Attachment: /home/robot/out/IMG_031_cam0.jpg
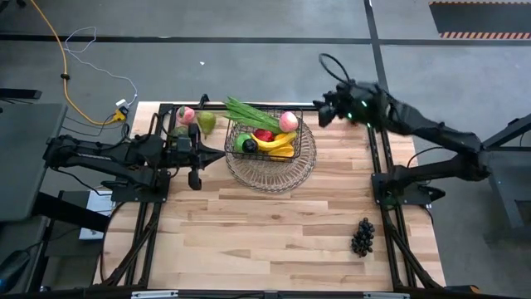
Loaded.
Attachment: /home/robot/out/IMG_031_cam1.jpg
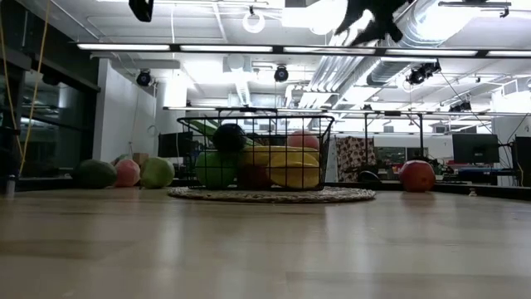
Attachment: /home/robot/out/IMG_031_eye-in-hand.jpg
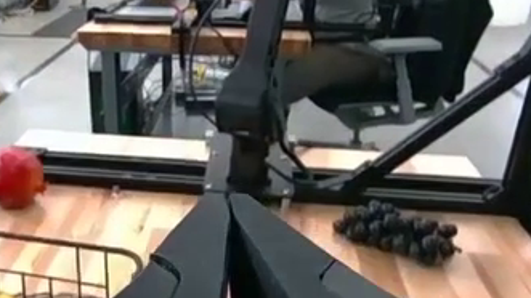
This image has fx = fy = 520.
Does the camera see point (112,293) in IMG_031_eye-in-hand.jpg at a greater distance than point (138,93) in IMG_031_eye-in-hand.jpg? no
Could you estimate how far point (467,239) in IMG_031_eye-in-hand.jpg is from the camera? 70.0 cm
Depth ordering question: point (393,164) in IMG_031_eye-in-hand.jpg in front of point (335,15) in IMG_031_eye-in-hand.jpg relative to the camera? yes
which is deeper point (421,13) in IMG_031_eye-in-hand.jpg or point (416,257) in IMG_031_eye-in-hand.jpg point (421,13) in IMG_031_eye-in-hand.jpg
